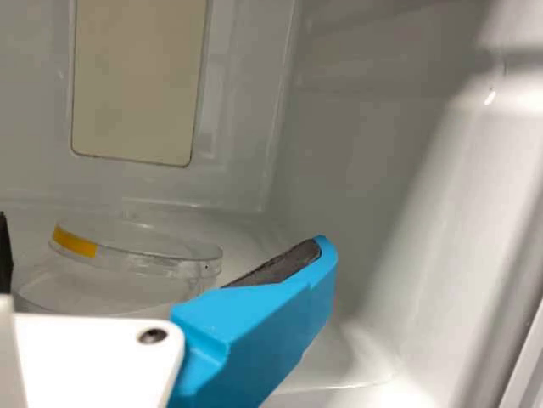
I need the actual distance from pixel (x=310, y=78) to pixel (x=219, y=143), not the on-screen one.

96 millimetres

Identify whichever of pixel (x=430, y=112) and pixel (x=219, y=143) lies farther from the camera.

pixel (x=219, y=143)

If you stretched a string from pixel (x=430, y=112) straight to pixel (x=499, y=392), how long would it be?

115 millimetres

